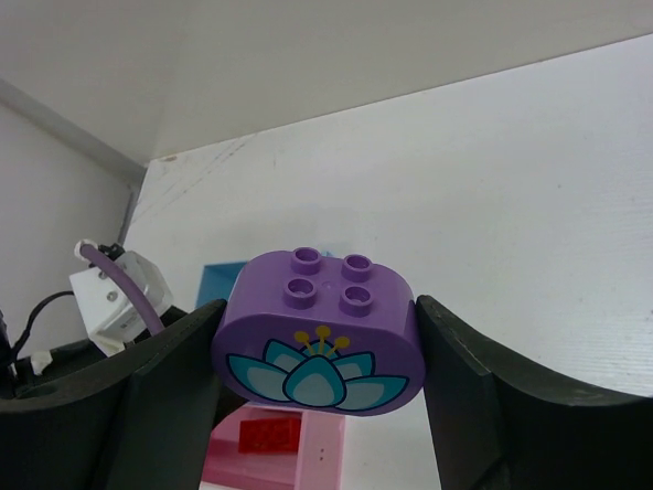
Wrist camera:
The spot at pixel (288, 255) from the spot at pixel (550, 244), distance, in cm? 34.0 cm
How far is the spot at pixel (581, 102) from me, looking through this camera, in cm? 43.6 cm
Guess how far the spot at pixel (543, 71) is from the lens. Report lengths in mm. 472 mm
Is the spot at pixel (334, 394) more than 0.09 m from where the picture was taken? yes
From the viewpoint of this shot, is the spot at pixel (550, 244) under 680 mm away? yes
